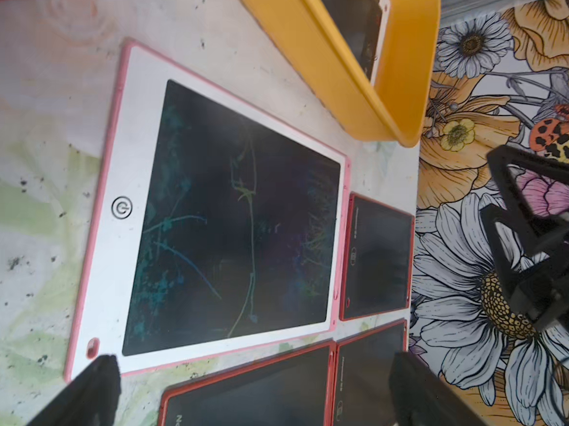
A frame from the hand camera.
### Does pixel 200,81 fall at a range of less than 570mm from the camera?
Yes

### How big is the depth gap between pixel 511,347 and pixel 7,148, in mm?
Around 435mm deeper.

### Which is the more distant of pixel 325,249 and pixel 434,80?
Pixel 434,80 is the more distant one.

